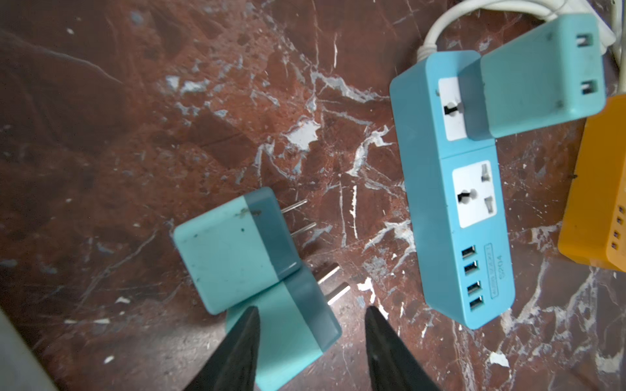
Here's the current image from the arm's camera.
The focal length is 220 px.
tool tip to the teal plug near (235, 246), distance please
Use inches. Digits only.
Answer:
1.7
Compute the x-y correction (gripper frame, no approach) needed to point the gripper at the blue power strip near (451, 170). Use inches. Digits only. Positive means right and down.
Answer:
3.2, -1.6
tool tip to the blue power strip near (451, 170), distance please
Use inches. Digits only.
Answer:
4.3
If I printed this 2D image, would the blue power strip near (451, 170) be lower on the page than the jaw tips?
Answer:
no
